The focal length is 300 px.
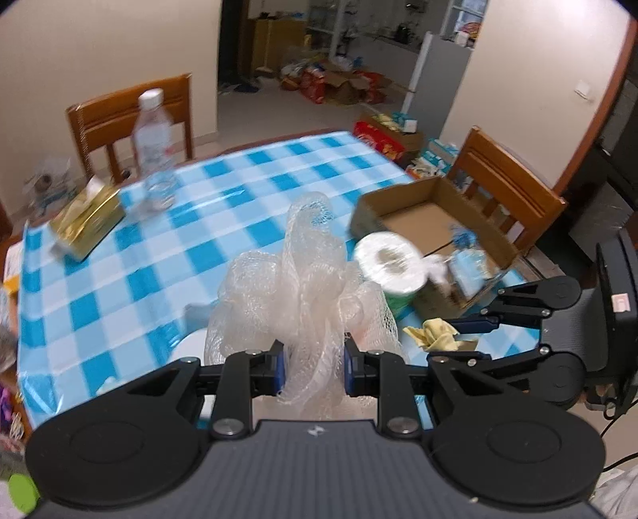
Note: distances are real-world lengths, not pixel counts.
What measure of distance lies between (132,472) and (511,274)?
69.7 centimetres

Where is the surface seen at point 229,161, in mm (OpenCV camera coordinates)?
(-197, -242, 625)

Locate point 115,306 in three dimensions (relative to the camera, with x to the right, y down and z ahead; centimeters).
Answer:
(-29.5, 5.6, 36.3)

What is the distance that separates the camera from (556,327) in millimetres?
174

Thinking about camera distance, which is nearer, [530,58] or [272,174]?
[272,174]

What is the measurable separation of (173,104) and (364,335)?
903mm

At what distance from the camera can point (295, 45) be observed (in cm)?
304.8

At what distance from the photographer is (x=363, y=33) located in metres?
3.495

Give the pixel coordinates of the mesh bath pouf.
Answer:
(303, 287)

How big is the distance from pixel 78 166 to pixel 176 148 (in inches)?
30.24

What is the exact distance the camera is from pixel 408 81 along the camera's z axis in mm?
3569

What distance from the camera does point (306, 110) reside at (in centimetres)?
272.2

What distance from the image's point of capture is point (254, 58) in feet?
9.802

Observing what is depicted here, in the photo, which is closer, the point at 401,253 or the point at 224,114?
the point at 401,253

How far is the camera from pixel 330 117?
271.2cm

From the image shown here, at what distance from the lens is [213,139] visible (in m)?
2.072

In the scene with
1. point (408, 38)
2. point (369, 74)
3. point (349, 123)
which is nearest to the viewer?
point (349, 123)

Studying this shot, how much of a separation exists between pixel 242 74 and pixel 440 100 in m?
2.668
